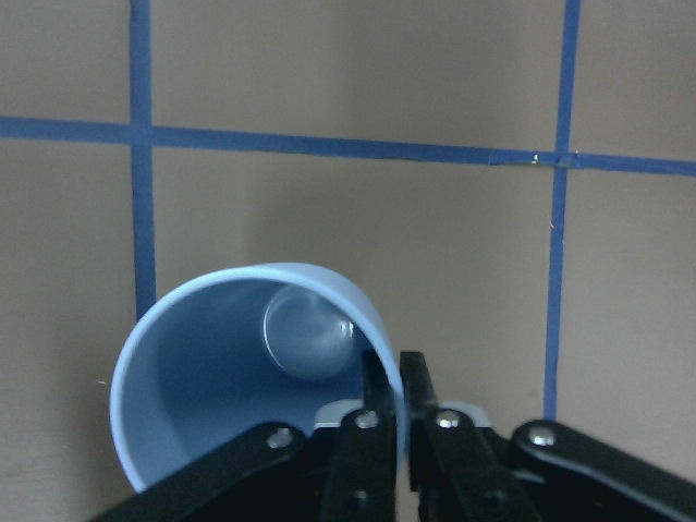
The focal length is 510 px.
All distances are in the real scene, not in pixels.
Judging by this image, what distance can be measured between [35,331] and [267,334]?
11.6 centimetres

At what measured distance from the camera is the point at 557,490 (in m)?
0.099

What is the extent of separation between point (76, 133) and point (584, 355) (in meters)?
0.319

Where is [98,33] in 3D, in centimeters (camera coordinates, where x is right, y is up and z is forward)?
(-11.9, 10.9, 24.4)

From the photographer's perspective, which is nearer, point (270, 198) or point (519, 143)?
point (270, 198)

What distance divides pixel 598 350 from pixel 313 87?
0.797ft

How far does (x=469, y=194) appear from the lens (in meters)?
0.298

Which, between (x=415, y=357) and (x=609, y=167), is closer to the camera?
(x=415, y=357)

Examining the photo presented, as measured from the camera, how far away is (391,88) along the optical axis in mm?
281

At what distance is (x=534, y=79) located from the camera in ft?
0.991

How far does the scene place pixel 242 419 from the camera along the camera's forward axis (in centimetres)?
19.5

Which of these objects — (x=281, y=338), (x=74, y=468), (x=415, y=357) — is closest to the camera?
(x=415, y=357)

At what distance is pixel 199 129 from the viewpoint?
25.9 cm

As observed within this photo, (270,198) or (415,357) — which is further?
(270,198)

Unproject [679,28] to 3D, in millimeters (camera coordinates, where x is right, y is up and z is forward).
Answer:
(215, 151, 325)

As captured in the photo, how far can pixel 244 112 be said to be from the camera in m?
0.264

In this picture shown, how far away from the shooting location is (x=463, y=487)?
0.084 metres

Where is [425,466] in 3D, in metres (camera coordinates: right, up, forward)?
(0.017, -0.047, 0.115)

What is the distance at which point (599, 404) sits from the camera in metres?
0.332

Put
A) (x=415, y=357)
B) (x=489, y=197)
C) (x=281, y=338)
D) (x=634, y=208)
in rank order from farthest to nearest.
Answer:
(x=634, y=208)
(x=489, y=197)
(x=281, y=338)
(x=415, y=357)

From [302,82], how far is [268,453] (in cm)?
21.3

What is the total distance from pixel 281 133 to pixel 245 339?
0.113 m

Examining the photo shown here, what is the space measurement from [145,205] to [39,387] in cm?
10.3
